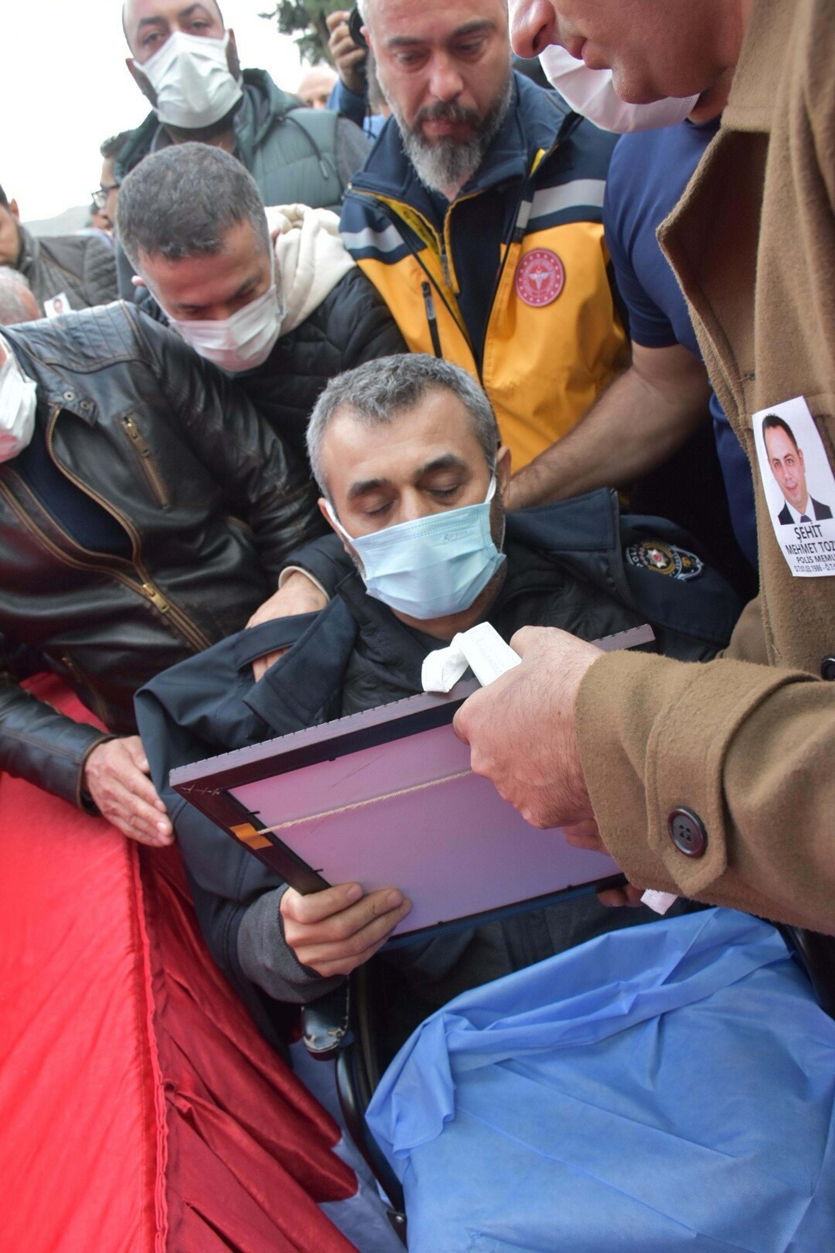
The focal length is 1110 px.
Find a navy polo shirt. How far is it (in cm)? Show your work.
Pixel: (656, 283)
Opposite edges: (634, 137), (754, 565)
Size in pixels = √((754 − 634)² + (565 − 137)²) = 445 px
Physical size ≈ 44.2 cm
Distance from the camera = focal length × physical size / size in pixels = 1110 × 44.2 / 445 = 110.3 cm
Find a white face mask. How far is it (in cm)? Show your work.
Pixel: (429, 560)
Opposite edges: (361, 573), (496, 548)
Size in pixels = √((496 − 361)² + (573 − 548)²) = 137 px
Physical size ≈ 12.3 cm
Distance from the camera = focal length × physical size / size in pixels = 1110 × 12.3 / 137 = 99.7 cm
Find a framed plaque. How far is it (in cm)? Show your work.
Pixel: (392, 816)
Opposite edges: (174, 771), (621, 880)
Size in pixels = √((621 − 174)² + (880 − 771)²) = 460 px
Physical size ≈ 34.5 cm
Distance from the camera = focal length × physical size / size in pixels = 1110 × 34.5 / 460 = 83.2 cm
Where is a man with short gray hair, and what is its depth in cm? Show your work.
Pixel: (377, 650)
Opposite edges: (282, 996), (487, 400)
Size in pixels = √((487 − 282)² + (996 − 400)²) = 630 px
Physical size ≈ 59.5 cm
Distance from the camera = focal length × physical size / size in pixels = 1110 × 59.5 / 630 = 104.8 cm
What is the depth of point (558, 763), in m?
0.68
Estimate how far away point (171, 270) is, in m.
1.26
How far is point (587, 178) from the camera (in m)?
1.26
